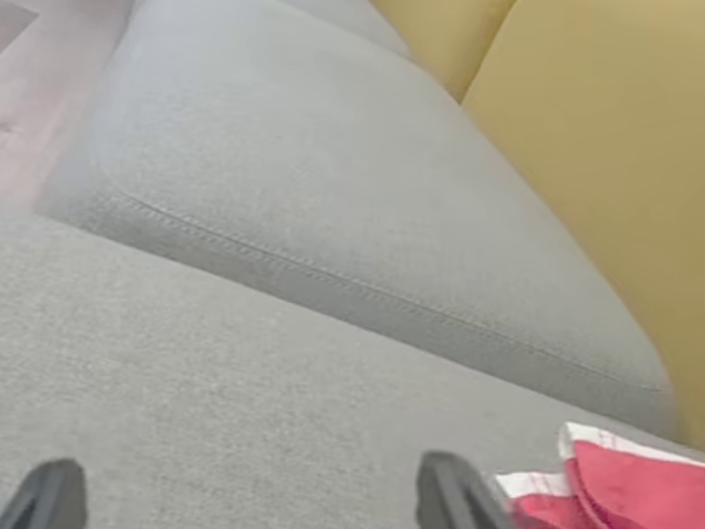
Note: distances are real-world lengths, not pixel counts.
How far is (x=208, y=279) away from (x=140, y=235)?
169 mm

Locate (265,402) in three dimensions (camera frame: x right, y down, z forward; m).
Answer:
(-0.036, 0.057, 0.350)

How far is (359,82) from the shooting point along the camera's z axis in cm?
115.2

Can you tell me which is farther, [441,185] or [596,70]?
[596,70]

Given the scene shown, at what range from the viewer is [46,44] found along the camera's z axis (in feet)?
6.798

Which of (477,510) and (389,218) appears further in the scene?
(389,218)

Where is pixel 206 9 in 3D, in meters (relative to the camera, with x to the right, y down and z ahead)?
(-0.202, -0.344, 1.215)

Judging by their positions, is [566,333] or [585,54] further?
[585,54]

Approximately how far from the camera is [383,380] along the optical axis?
0.427 m

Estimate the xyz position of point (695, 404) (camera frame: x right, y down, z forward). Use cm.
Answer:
(31.2, 13.0, 80.8)

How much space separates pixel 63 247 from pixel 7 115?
1.280 m

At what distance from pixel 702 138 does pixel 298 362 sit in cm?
70.9

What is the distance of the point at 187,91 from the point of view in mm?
822

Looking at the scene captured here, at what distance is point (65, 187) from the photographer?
0.655 meters

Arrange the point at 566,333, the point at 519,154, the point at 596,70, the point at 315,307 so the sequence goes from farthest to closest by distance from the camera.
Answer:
the point at 519,154 > the point at 596,70 > the point at 566,333 > the point at 315,307

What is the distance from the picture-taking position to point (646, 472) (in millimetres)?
313

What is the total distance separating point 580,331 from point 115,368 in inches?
19.61

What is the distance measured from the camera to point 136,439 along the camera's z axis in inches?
11.39

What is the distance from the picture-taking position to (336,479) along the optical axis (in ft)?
1.046

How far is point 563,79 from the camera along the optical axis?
1.334 m

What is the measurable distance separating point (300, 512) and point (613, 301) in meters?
0.633

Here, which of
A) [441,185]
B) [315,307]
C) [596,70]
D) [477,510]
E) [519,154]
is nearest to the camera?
[477,510]

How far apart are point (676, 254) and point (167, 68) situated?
1.805 ft
